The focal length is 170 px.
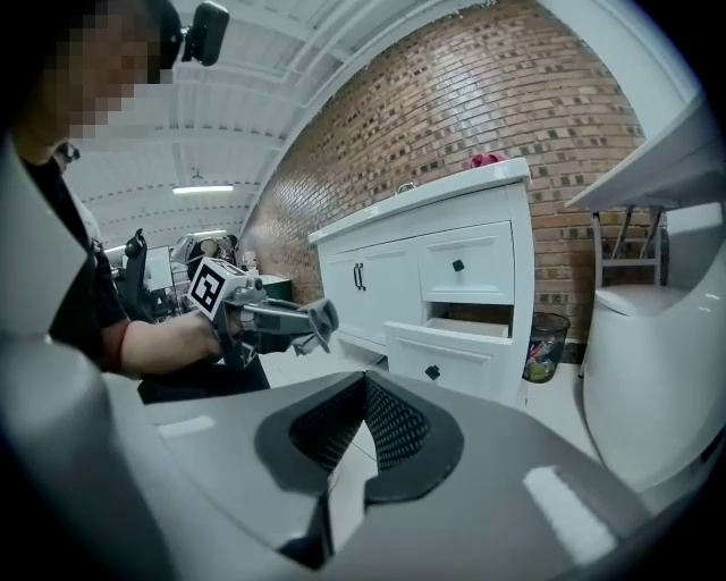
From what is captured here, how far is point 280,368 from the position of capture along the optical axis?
1046 mm

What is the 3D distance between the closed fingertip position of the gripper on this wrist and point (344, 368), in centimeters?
95.1

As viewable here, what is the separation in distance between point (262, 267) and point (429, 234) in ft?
13.463

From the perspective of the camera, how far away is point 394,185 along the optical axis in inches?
42.50

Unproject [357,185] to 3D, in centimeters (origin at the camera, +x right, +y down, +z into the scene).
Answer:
(-6.0, -84.7, 129.3)

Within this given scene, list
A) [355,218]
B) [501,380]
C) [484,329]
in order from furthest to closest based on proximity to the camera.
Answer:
1. [355,218]
2. [484,329]
3. [501,380]

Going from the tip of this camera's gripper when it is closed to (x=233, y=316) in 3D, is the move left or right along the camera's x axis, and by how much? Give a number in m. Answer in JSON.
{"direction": "left", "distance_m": 0.171}

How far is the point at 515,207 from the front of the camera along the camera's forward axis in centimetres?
32.8

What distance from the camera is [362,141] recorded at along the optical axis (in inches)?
45.67

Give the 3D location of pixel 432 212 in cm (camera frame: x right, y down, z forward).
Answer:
(21.4, -23.8, 49.6)

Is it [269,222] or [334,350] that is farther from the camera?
[269,222]

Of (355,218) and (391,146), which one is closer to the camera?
(355,218)

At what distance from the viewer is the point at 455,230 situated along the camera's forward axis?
456 millimetres

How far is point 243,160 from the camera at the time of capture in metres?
2.360

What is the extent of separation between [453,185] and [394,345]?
463 mm

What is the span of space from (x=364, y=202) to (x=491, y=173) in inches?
42.81

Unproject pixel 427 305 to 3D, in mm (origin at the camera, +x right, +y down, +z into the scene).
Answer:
(224, 65, 596)

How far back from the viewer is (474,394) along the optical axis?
0.297 m

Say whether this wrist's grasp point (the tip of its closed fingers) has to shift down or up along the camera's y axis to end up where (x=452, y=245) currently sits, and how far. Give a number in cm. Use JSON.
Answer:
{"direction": "up", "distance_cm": 18.0}

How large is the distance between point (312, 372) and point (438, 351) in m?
0.859

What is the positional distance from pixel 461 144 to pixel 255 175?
3961 millimetres

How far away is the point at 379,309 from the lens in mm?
743

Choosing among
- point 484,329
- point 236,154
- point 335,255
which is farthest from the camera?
point 236,154

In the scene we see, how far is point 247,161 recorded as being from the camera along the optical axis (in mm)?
2433

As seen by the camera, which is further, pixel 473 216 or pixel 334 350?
pixel 334 350

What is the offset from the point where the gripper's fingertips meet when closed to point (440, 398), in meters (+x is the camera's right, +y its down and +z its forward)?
(0.043, 0.001, -0.036)

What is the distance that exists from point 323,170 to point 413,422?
2.009m
